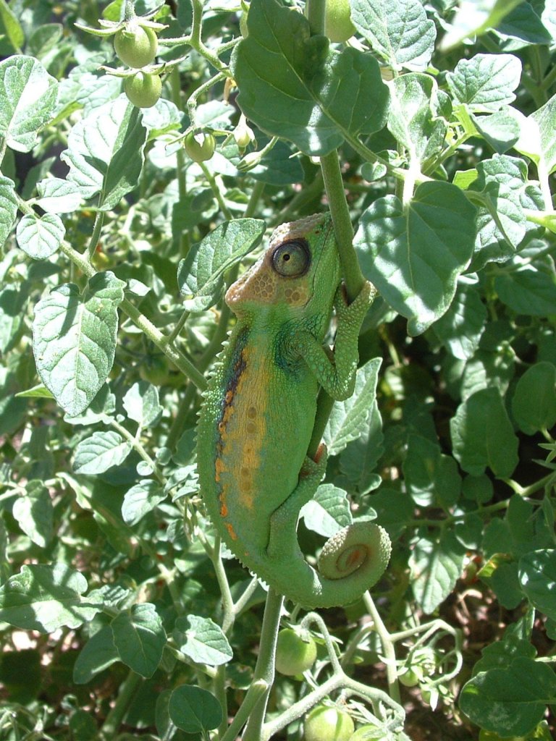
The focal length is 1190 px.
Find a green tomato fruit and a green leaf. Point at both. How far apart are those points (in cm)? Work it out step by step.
Green tomato fruit: at (295, 653), depth ~ 32.9 cm
Green leaf: at (418, 250), depth ~ 23.9 cm
Difference across the image ~ 10.5 cm
Depth difference = 32.9 - 23.9 = 9.0 cm
Distance = sqrt(difference across the image**2 + depth difference**2) = sqrt(10.5**2 + 9.0**2) = 13.8 cm
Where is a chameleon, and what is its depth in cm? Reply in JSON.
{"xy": [283, 418], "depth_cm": 28.9}
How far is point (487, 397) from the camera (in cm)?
36.5
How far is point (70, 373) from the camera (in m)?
0.274
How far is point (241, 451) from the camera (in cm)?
29.0
